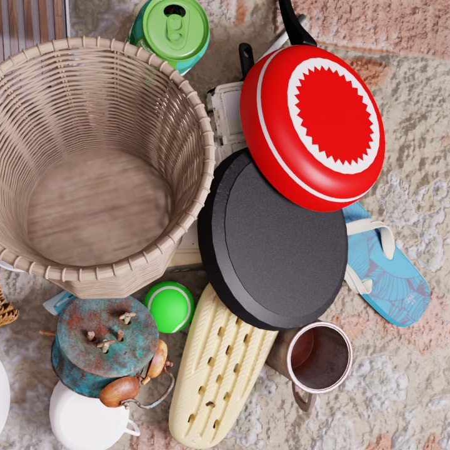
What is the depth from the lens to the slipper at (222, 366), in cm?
73.8
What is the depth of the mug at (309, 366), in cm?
75.3
